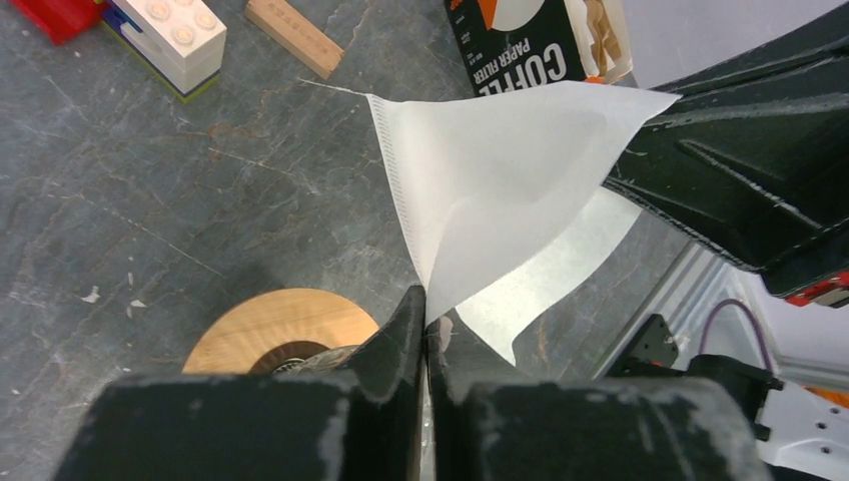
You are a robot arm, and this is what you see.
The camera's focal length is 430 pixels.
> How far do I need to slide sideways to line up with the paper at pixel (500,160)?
24mm to the right
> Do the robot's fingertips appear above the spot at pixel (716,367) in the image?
yes
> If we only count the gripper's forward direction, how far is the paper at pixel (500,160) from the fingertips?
~29mm
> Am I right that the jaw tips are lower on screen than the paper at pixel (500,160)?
yes
